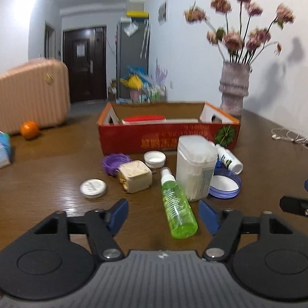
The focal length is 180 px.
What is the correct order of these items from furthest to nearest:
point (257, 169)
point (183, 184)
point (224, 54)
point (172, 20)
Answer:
1. point (172, 20)
2. point (224, 54)
3. point (257, 169)
4. point (183, 184)

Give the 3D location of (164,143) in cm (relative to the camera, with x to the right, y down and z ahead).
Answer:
(2.3, -2.3, 38.7)

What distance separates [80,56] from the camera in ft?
12.673

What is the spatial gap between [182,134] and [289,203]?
0.897ft

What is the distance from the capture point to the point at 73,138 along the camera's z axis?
1.542ft

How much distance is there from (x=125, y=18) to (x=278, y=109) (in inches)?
116.34

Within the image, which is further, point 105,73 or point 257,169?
point 105,73

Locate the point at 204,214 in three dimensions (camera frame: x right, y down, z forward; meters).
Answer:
(0.037, 0.045, 0.121)

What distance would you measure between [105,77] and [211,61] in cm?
387.8

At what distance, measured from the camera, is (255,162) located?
36.3 cm

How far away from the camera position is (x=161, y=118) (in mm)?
533

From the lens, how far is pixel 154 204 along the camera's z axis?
0.841 feet

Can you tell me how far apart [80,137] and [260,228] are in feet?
1.609

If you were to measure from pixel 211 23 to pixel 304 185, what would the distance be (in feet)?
4.141

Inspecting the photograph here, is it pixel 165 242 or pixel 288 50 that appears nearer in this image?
pixel 165 242

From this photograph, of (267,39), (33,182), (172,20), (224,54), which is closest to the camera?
(33,182)

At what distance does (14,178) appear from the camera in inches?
11.67

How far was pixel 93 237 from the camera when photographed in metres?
0.070

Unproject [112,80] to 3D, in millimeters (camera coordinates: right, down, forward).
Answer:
(-1052, -1841, 4098)

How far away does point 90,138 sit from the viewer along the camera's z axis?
47.1 centimetres

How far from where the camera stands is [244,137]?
1.622 ft

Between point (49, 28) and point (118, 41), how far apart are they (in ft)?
5.857

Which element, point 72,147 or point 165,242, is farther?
point 72,147
